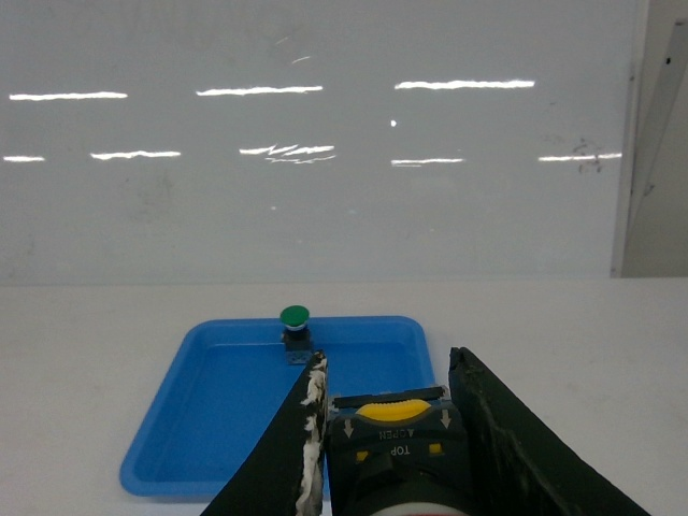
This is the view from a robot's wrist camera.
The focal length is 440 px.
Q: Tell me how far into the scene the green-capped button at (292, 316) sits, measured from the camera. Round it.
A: 54 cm
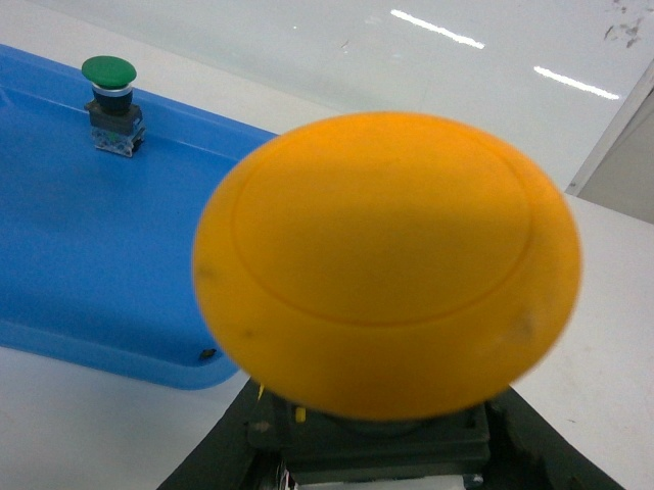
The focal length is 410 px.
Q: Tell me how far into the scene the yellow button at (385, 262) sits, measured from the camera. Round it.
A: 6 cm
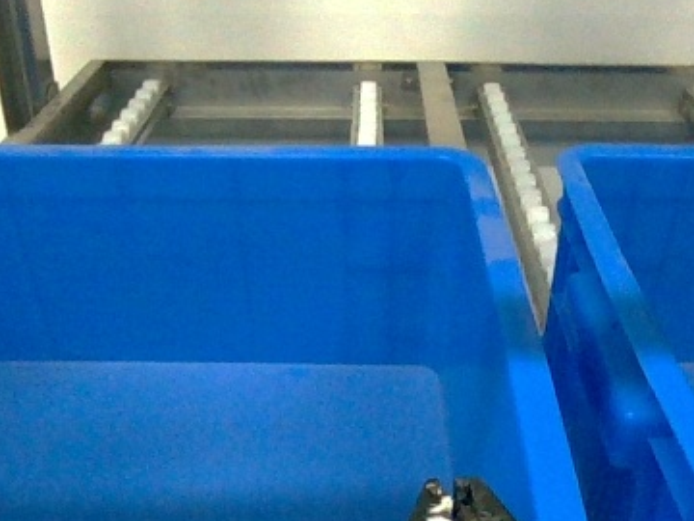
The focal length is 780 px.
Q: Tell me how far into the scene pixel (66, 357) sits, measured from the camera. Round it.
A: 53 cm
